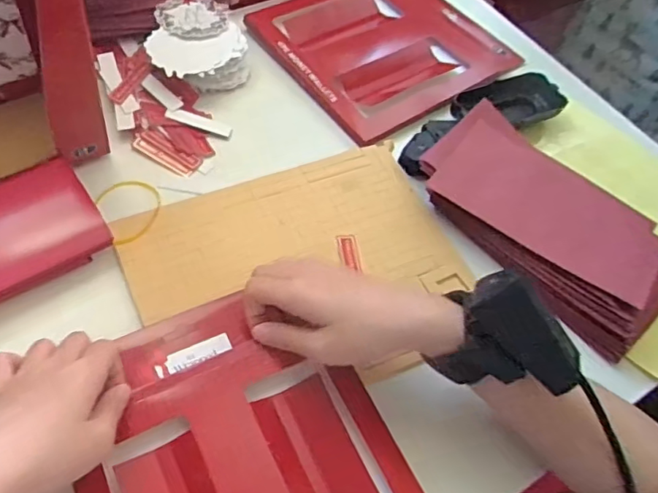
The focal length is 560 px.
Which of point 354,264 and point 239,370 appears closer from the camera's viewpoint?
point 239,370

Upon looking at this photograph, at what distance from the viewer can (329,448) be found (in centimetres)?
36.8

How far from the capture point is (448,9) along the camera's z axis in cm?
67.1

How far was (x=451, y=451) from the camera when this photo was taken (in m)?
0.44

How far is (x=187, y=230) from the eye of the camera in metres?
0.44

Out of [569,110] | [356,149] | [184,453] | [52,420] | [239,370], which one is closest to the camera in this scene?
[52,420]

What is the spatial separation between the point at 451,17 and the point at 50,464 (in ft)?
2.02

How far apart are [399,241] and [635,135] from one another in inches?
11.65

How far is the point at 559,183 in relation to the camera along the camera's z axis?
1.687 ft

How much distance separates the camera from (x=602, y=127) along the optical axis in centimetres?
58.5

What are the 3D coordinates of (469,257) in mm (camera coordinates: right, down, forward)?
(113, 9, 483)

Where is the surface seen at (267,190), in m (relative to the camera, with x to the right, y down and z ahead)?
(-0.053, -0.048, 0.475)

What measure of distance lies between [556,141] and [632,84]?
2.801 ft

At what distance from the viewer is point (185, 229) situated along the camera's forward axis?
439mm

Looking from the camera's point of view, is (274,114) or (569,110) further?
(569,110)

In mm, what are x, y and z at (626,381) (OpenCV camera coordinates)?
(223, 103, 460)

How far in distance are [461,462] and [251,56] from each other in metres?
0.41

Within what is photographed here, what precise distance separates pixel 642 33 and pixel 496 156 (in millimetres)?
969

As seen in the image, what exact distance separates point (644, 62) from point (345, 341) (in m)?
1.20

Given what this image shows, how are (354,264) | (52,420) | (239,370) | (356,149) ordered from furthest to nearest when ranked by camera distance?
(356,149) → (354,264) → (239,370) → (52,420)

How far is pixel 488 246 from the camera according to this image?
0.48 metres

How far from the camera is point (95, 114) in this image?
0.42m

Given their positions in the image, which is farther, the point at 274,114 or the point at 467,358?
the point at 274,114
